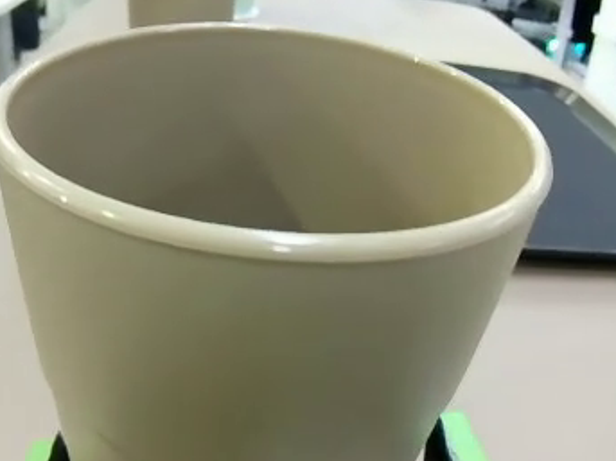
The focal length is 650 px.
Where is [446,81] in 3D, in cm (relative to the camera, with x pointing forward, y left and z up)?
(11.2, -2.5, 2.6)

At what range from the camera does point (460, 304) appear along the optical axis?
0.076m

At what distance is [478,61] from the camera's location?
27.91 inches

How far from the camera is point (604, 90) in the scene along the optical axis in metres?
0.957

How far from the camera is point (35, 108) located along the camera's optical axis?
0.095 m

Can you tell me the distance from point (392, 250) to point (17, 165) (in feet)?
0.141

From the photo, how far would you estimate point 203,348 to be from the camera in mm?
69

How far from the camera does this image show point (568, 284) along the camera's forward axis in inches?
13.55

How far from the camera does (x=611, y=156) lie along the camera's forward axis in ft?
1.689

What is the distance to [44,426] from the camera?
0.712 feet

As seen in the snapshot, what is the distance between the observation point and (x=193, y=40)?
116 mm

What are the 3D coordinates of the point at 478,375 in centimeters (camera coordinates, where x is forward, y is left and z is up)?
(27.4, -7.5, -6.3)

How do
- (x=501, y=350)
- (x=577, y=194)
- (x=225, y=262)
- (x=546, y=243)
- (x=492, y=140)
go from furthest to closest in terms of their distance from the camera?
1. (x=577, y=194)
2. (x=546, y=243)
3. (x=501, y=350)
4. (x=492, y=140)
5. (x=225, y=262)

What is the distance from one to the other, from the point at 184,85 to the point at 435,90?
0.046 meters

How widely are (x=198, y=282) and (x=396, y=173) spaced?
66 mm

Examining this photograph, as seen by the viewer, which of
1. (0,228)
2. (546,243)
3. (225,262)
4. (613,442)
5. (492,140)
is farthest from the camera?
(546,243)

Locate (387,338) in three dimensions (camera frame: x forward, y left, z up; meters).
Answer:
(0.072, -0.009, -0.012)

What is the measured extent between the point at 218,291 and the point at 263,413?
1.8 centimetres

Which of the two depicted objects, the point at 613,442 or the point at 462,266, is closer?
the point at 462,266

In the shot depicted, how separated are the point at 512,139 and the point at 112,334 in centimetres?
6.6

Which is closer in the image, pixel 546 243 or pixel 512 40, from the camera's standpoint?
pixel 546 243

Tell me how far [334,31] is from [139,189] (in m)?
0.655
